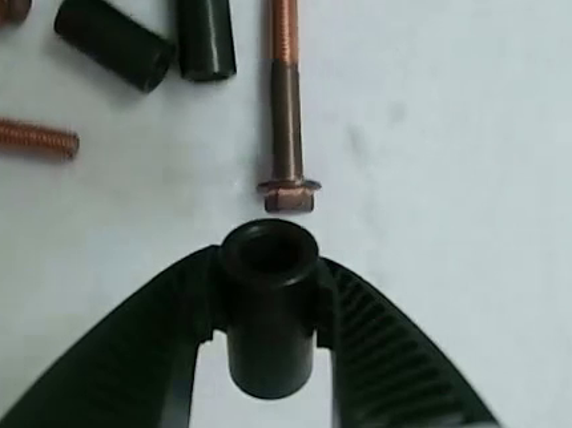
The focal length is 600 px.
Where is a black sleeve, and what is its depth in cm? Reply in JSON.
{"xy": [270, 314], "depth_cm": 11.6}
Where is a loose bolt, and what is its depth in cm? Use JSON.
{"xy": [282, 88], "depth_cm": 19.1}
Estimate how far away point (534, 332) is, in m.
0.195
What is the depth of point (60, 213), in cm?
19.5
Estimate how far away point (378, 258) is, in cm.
19.7
